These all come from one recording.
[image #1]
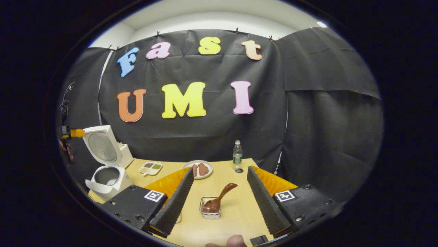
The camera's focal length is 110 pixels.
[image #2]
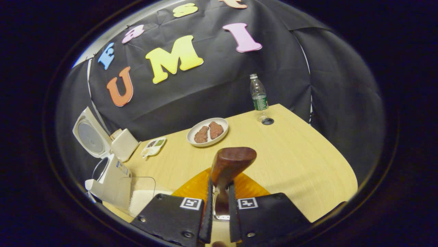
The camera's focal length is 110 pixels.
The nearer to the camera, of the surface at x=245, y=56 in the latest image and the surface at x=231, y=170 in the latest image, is the surface at x=231, y=170 in the latest image.
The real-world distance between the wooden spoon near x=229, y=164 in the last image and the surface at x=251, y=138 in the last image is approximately 31.8 cm.
